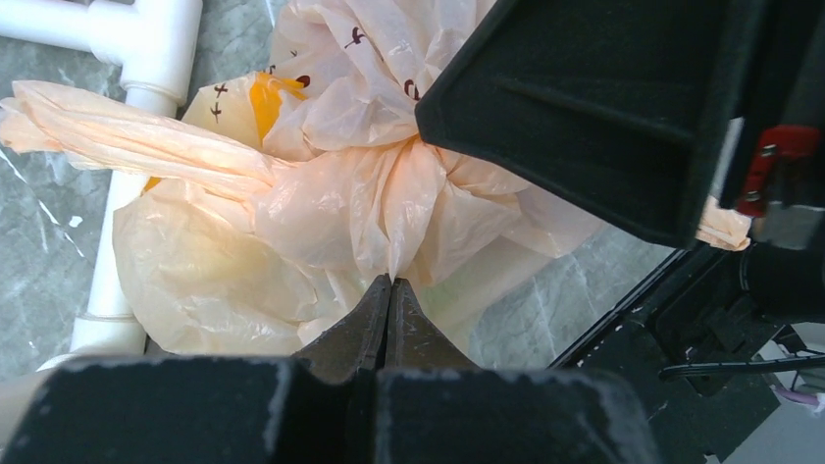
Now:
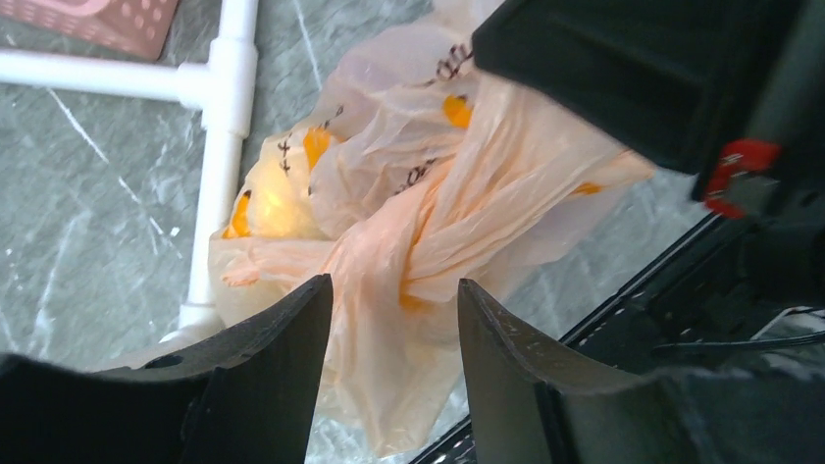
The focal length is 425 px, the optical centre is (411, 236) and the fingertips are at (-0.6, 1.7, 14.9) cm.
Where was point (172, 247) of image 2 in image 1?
[69, 242]
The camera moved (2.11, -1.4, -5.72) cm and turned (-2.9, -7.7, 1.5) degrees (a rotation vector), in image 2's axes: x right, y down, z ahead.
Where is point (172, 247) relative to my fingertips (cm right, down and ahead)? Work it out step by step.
Same point in image 1: (69, 242)
Lens distortion: small
With the camera's turn undone = (69, 242) rotated by (2.9, 7.7, -1.5) degrees = (154, 228)
Shift in y = 228 - 247 = -19 px
Pixels from centre = 228 - 236 = -8 px
Depth = (focal length · move down - pixels from centre · move ahead) / shift = (425 · (-1.4) - (-8) · (-5.72)) / (-19) = (-595 - 45.76) / (-19) = -640.76 / (-19) = 33.7 cm
Right of the camera ≈ -19.2 cm
Down from the camera ≈ 0.9 cm
From the fingertips = (right, down, depth) - fingertips = (-19.2, 0.9, 33.7) - (-0.6, 1.7, 14.9) = (-18.6, -0.8, 18.8) cm
Between the fingers? no
